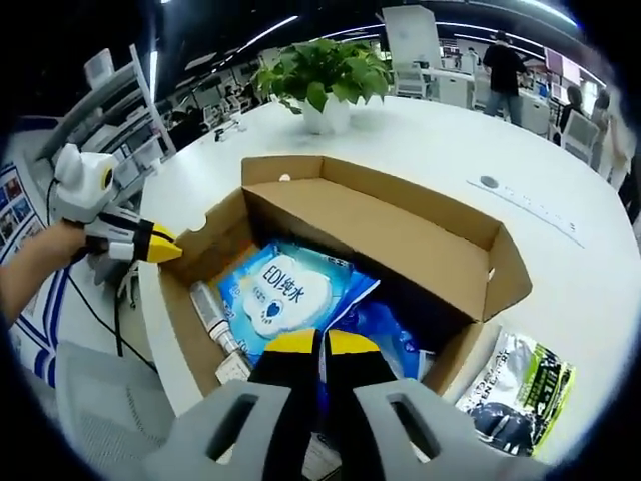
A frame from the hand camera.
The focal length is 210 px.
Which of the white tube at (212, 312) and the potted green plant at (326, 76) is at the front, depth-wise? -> the white tube
